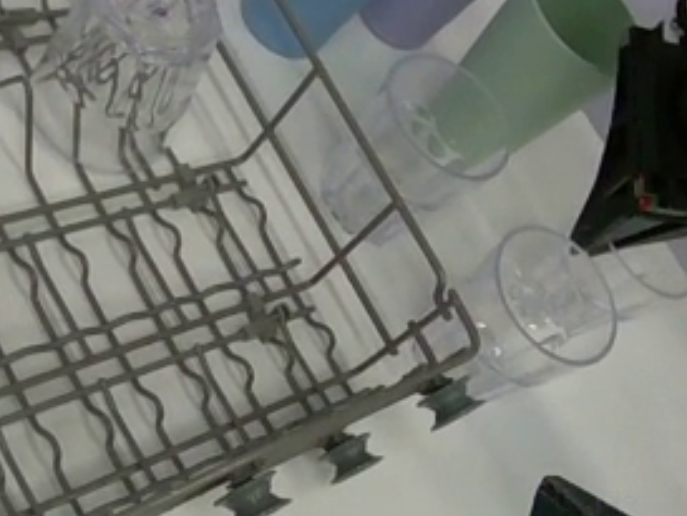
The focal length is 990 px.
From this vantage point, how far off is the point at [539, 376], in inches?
It's roughly 21.3 in from the lens.
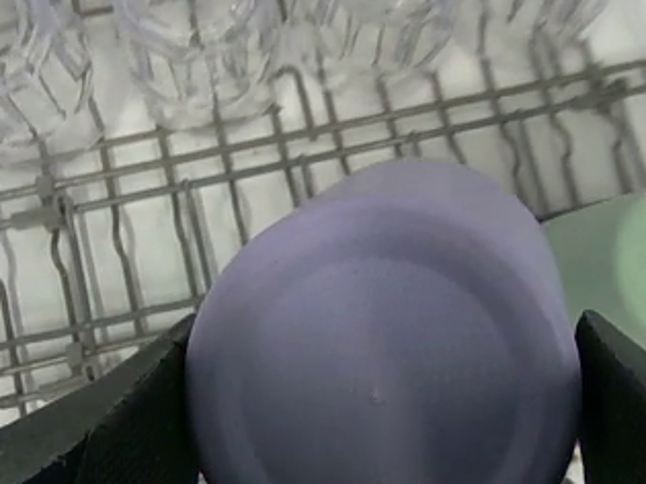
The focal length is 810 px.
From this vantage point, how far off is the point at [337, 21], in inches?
It's roughly 14.0 in from the lens.
